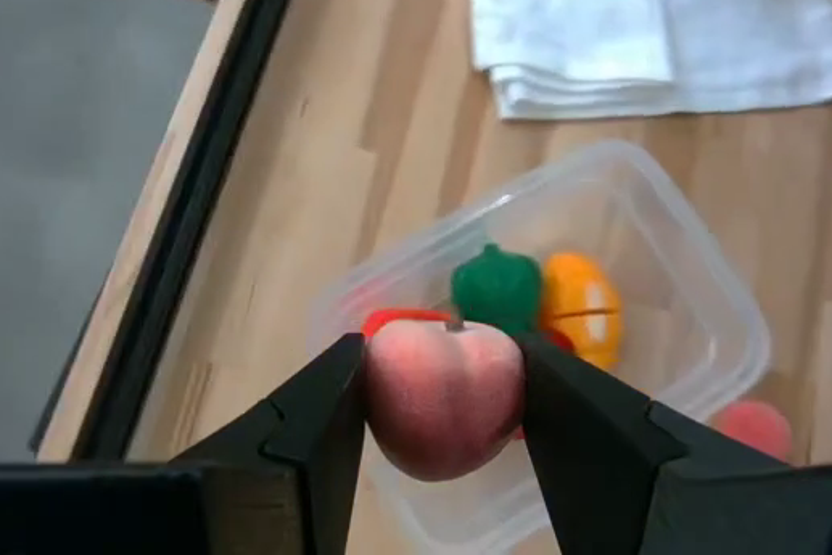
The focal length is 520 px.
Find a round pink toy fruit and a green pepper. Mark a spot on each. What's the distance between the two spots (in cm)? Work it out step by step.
Round pink toy fruit: at (443, 370), depth ≈ 9.0 cm
Green pepper: at (498, 280), depth ≈ 25.9 cm
Offset across the image ≈ 4.2 cm
Depth offset = 25.9 - 9.0 = 16.9 cm
Straight-line distance = √(offset across the image² + depth offset²) = √(4.2² + 16.9²) = 17.4 cm
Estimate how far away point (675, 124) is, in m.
0.328
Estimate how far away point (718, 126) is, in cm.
32.9
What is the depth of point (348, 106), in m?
0.323
